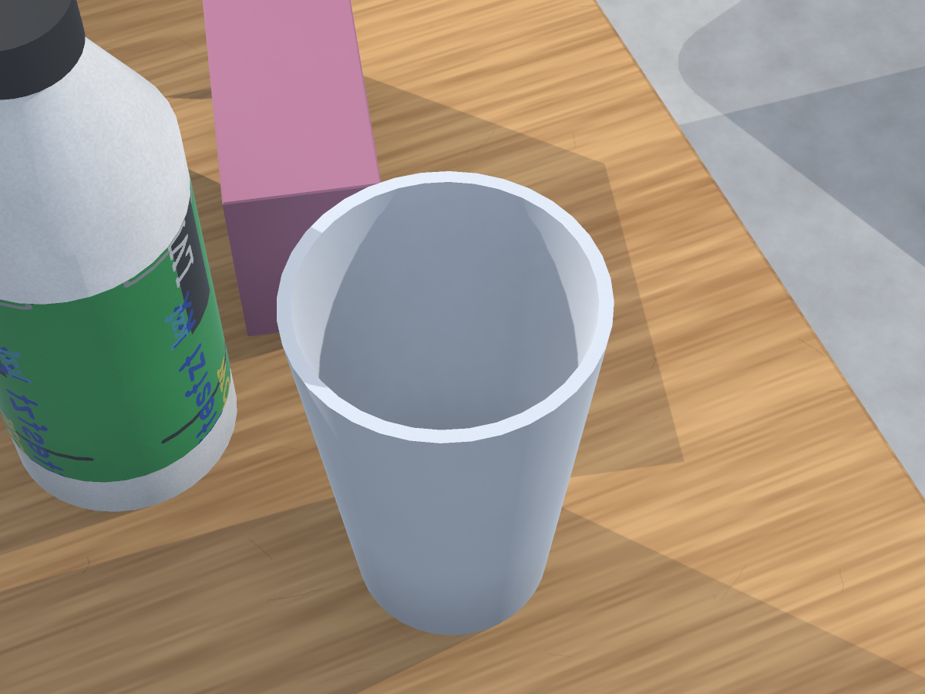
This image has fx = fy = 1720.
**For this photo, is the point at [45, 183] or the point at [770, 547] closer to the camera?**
point at [45, 183]

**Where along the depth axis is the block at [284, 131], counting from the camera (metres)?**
0.440

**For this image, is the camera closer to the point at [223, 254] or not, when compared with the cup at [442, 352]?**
no

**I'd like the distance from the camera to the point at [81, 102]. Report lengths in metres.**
0.349

